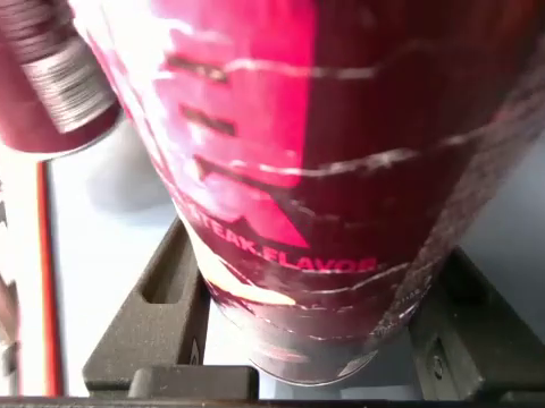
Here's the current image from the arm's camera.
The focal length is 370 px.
Please identify which of the spot at pixel (153, 186) and the spot at pixel (27, 51) is nearest the camera.

The spot at pixel (153, 186) and the spot at pixel (27, 51) differ in depth, and the closer of them is the spot at pixel (27, 51).

Depth of the spot at pixel (150, 382) from the viewer in metres?

In camera coordinates, the spot at pixel (150, 382) has a depth of 0.068 m.

nearer the camera? the spot at pixel (140, 213) or the spot at pixel (26, 64)

The nearer to the camera, of the spot at pixel (140, 213) and the spot at pixel (26, 64), is the spot at pixel (26, 64).

How much distance lies between the spot at pixel (150, 236) and the spot at pixel (153, 186), point to point in metres?

The spot at pixel (150, 236) and the spot at pixel (153, 186) are 0.038 m apart.

If I'm looking through this camera, how far away is the spot at pixel (395, 296) in metres?

The spot at pixel (395, 296) lies at roughly 0.072 m from the camera.

Depth reading at the spot at pixel (150, 236) in metres?

As far as I can tell, the spot at pixel (150, 236) is 0.210 m from the camera.

What's the 3D distance the spot at pixel (150, 382) to the spot at pixel (27, 51) in metres?

Straight-line distance, the spot at pixel (150, 382) to the spot at pixel (27, 51): 0.147 m.

Calculate the distance from the spot at pixel (140, 213) to the spot at pixel (395, 296). [metres]

The spot at pixel (395, 296) lies at a distance from the spot at pixel (140, 213) of about 0.180 m.

